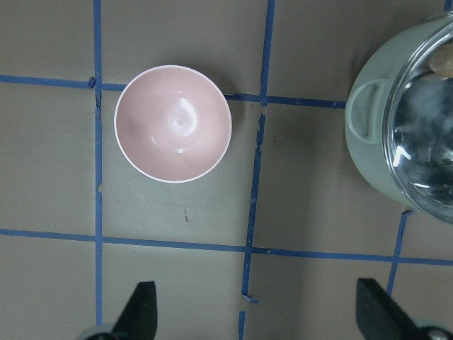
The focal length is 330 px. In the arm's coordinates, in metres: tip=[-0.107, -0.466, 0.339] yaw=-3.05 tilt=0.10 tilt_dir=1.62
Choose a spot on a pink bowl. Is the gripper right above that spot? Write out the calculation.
Pink bowl: at (173, 116)
Going straight down, the gripper lands at: (237, 162)
Offset right in the image ≈ -0.092 m
Offset up in the image ≈ 0.070 m
Image right, in the arm's axes = (cos(yaw), sin(yaw)) = (cos(-3.05), sin(-3.05)) = (-0.996, -0.091)
Image up, in the arm's axes = (-sin(yaw), cos(yaw)) = (0.091, -0.996)
Move = offset right × image right + offset up × image up = -0.092 × (-0.996, -0.091) + 0.070 × (0.091, -0.996) = (0.098, -0.061) m
New position = tip + move = (-0.107, -0.466) + (0.098, -0.061) = (-0.009, -0.527) m
Length of the move = √(0.098² + (-0.061)²) = 0.115 m
Lined up (within 0.02 m)? 0.115 ≥ 0.02, so no
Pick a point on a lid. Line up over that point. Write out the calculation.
Lid: at (417, 127)
Going straight down, the gripper lands at: (237, 162)
Offset right in the image ≈ 0.241 m
Offset up in the image ≈ 0.052 m
Image right, in the arm's axes = (cos(yaw), sin(yaw)) = (cos(-3.05), sin(-3.05)) = (-0.996, -0.091)
Image up, in the arm's axes = (-sin(yaw), cos(yaw)) = (0.091, -0.996)
Move = offset right × image right + offset up × image up = 0.241 × (-0.996, -0.091) + 0.052 × (0.091, -0.996) = (-0.235, -0.074) m
New position = tip + move = (-0.107, -0.466) + (-0.235, -0.074) = (-0.342, -0.540) m
Length of the move = √((-0.235)² + (-0.074)²) = 0.246 m
Lined up before moving (within 0.02 m)? 0.246 ≥ 0.02, so no
